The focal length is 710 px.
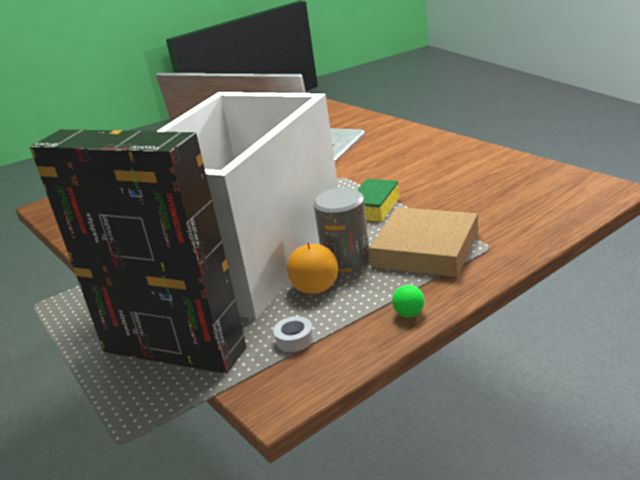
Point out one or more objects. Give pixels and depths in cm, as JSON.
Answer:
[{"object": "box", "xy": [144, 244], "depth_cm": 82.3}, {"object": "sponge", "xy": [379, 197], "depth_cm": 118.1}]

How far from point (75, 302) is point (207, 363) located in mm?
313

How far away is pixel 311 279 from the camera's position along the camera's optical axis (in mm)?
979

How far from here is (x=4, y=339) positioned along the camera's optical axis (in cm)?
230.0

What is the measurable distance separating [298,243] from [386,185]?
229 millimetres

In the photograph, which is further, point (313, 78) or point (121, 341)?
point (313, 78)

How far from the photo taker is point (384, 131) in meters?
1.540

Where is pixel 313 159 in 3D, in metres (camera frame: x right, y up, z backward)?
(-0.010, 0.124, -1.090)

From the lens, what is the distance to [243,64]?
385.6cm

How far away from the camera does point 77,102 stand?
3811 mm

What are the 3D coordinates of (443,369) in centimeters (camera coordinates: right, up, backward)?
(33.0, -34.6, -188.4)

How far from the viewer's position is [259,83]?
1301 mm

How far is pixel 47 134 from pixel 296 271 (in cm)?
322.2

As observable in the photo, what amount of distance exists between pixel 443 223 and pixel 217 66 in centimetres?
292.9

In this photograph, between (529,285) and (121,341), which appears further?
(529,285)

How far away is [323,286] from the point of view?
0.991m

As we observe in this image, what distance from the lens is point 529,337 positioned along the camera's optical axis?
195.0 cm

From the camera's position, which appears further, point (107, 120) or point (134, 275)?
point (107, 120)
